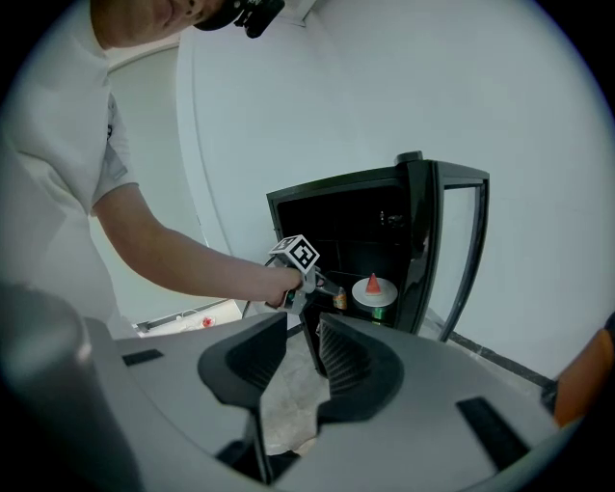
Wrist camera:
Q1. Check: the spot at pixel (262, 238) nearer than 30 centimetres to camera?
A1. Nope

